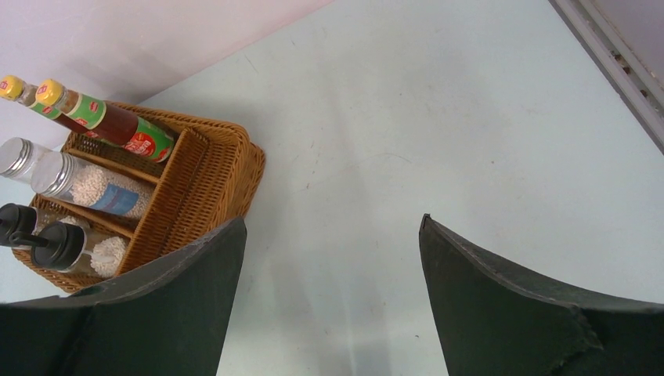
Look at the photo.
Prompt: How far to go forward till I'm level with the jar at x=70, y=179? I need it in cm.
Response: Around 19.1 centimeters

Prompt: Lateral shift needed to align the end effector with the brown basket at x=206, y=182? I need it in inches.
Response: Left 7.7 inches

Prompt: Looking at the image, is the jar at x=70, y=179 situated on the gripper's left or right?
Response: Left

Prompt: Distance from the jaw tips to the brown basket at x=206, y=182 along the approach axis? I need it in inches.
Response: Around 10.0 inches

